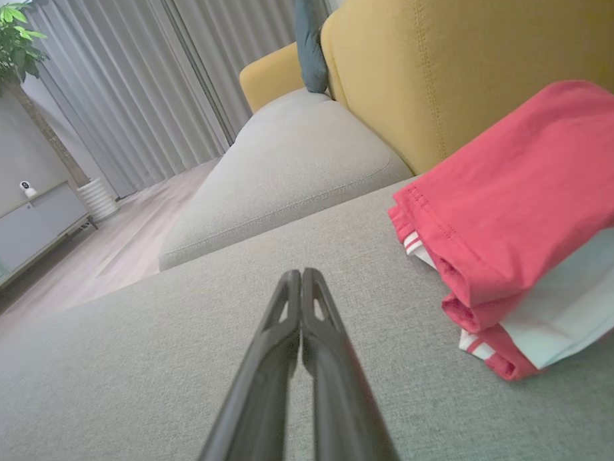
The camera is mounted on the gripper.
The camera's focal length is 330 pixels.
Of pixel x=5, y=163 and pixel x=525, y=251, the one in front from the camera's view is pixel x=525, y=251.
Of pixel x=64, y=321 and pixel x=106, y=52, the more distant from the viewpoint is pixel x=106, y=52.
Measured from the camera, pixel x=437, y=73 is 19.3in away.
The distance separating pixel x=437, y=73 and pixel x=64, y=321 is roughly 25.9in.
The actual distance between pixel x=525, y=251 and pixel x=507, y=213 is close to 1.1in.
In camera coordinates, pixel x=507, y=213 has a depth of 6.8in.
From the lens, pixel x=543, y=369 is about 6.1in away.
